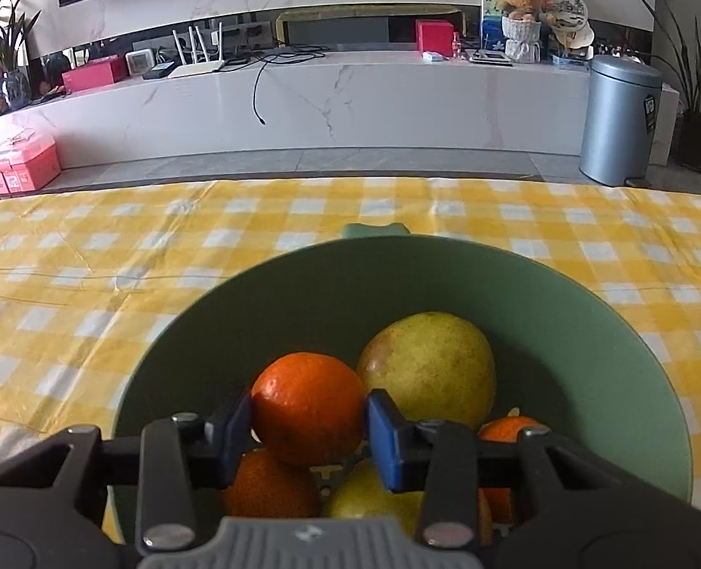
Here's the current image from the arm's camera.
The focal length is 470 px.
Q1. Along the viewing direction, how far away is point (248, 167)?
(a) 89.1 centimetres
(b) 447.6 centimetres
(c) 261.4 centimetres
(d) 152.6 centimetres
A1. d

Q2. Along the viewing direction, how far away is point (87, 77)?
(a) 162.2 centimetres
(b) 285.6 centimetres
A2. a

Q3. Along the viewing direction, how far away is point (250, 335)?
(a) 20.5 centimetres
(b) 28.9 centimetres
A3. a

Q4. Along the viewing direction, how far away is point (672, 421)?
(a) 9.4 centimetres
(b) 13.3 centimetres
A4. b

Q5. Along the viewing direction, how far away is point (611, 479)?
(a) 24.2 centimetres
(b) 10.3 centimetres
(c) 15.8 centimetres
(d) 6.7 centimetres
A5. d

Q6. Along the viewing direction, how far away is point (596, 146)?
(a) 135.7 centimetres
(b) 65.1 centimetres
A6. a

